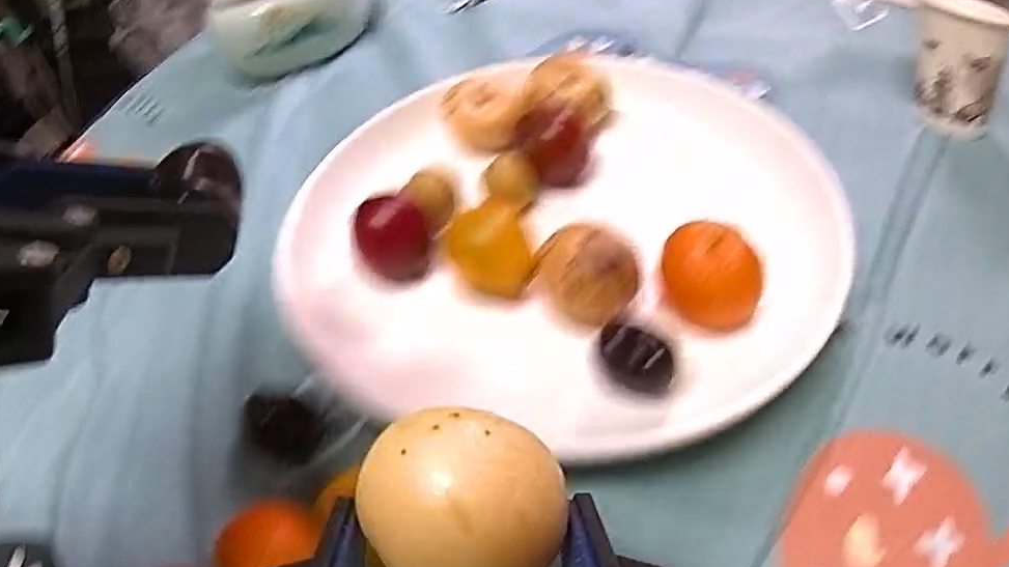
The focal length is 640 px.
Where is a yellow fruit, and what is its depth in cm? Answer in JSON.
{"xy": [459, 521], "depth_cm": 9.8}
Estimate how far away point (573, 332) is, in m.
0.26
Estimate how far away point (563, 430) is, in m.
0.23
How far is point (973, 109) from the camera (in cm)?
27.2
